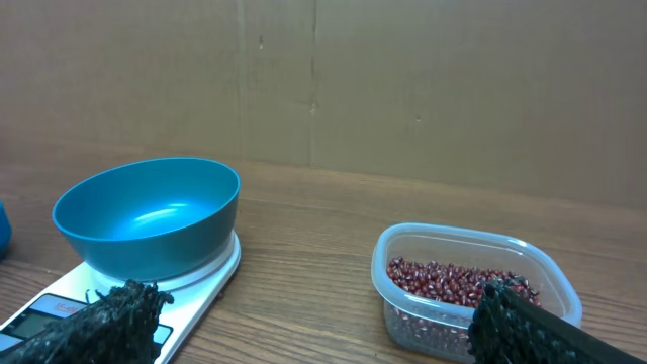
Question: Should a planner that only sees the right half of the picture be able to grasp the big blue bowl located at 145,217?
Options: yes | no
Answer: no

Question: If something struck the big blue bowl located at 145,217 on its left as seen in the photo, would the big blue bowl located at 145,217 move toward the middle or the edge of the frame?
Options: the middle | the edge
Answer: the middle

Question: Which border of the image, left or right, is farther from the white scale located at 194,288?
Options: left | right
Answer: right

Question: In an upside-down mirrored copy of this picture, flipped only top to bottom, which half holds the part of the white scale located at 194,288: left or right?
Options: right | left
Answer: left

